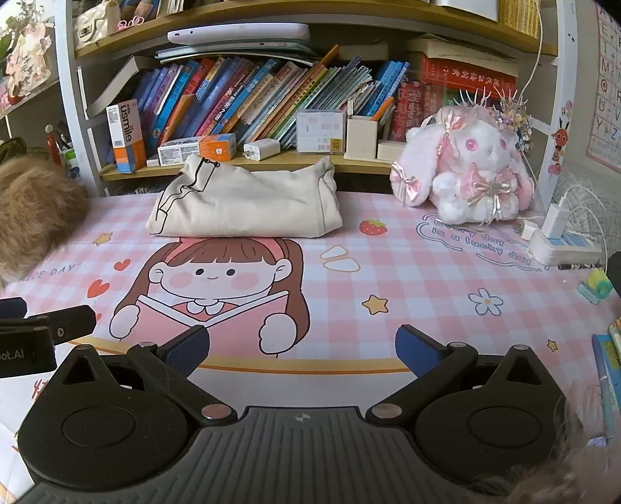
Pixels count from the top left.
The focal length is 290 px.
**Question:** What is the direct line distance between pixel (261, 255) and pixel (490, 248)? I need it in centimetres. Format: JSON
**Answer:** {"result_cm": 31.1}

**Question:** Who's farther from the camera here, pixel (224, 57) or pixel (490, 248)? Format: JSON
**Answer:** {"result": "pixel (224, 57)"}

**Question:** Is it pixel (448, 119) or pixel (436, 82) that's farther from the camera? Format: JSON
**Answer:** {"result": "pixel (436, 82)"}

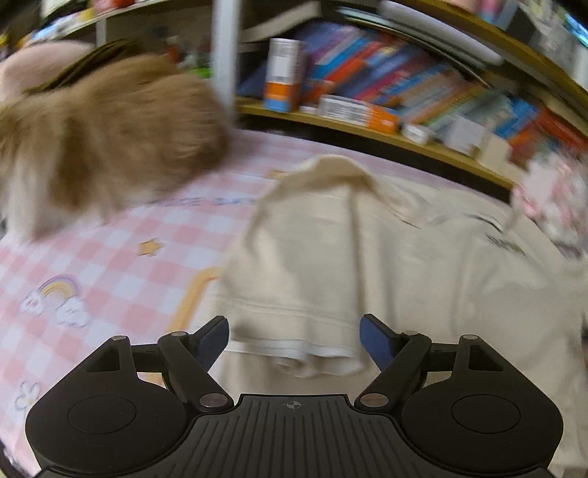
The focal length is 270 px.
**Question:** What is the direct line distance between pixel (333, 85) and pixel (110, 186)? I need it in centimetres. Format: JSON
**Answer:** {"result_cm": 44.4}

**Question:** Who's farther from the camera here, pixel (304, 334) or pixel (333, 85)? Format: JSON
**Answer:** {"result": "pixel (333, 85)"}

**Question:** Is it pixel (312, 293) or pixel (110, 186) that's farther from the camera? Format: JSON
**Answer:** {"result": "pixel (110, 186)"}

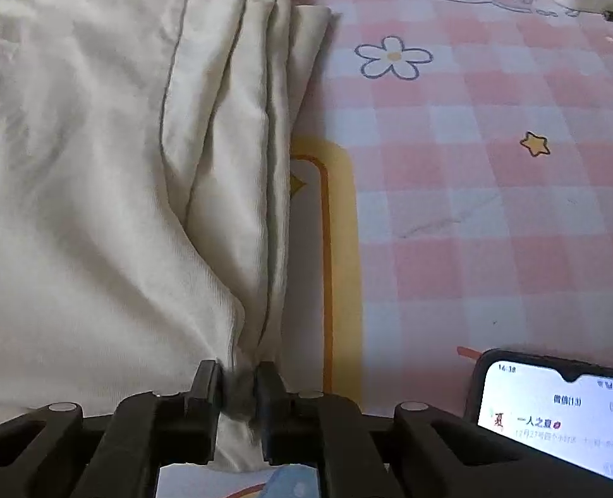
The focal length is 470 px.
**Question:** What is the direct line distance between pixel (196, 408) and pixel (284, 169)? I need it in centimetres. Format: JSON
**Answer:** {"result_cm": 12.4}

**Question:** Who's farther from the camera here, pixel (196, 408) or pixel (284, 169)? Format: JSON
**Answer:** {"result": "pixel (284, 169)"}

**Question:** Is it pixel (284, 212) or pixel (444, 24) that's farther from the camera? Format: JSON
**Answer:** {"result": "pixel (444, 24)"}

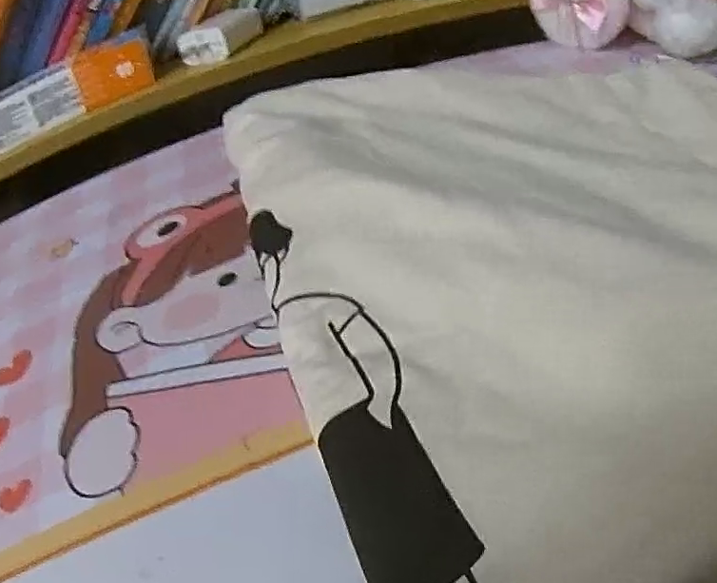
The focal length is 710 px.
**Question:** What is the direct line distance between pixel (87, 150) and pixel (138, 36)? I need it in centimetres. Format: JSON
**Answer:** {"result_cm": 9.5}

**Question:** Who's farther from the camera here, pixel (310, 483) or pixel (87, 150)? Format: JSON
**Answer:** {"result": "pixel (87, 150)"}

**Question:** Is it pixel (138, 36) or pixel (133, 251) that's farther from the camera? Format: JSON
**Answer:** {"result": "pixel (138, 36)"}

